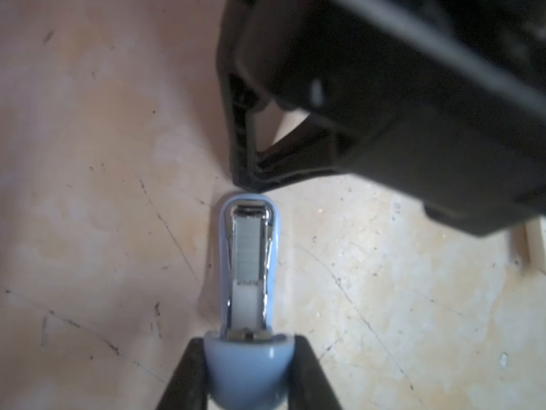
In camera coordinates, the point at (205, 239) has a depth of 140 mm.
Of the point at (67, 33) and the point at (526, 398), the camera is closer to the point at (67, 33).
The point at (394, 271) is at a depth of 159 mm.
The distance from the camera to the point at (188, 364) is 81 mm.
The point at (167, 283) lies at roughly 139 mm from the camera.
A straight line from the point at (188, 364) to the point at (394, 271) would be 115 mm long.
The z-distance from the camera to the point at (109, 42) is 126 mm.
